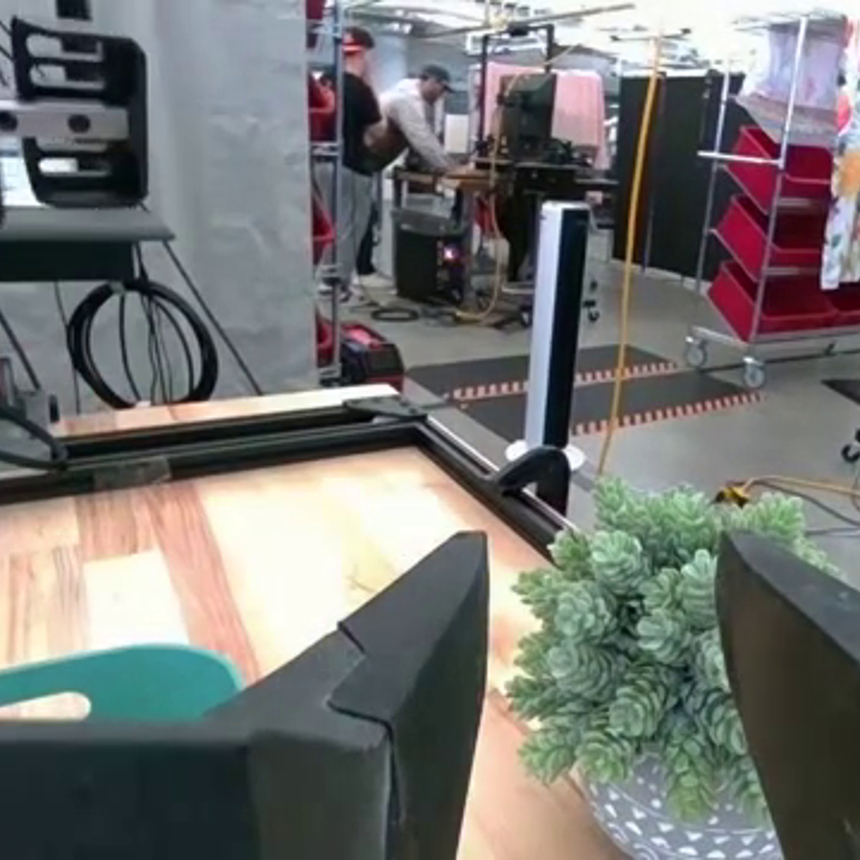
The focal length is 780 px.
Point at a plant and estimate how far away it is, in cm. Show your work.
Position in the image: (622, 696)
Edges: (621, 778), (699, 493)
Apparent size = sqrt((699 - 621)^2 + (778 - 493)^2) = 295 px
Real size ≈ 10.3 cm
Distance = focal length * real size / apparent size = 780 * 10.3 / 295 = 27.2 cm
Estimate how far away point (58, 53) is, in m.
0.235
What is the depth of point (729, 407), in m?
3.723
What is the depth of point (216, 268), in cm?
213.1
